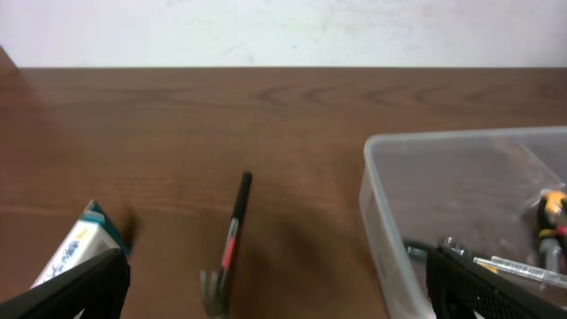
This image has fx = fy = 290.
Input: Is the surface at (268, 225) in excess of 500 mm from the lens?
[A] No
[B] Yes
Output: [A]
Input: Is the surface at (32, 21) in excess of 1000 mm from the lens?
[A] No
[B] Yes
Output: [A]
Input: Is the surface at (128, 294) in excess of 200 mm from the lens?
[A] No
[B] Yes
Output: [A]
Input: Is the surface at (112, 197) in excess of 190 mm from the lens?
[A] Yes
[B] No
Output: [A]
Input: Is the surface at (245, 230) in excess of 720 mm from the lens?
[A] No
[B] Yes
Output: [A]
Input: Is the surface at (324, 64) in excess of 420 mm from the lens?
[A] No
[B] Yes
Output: [B]
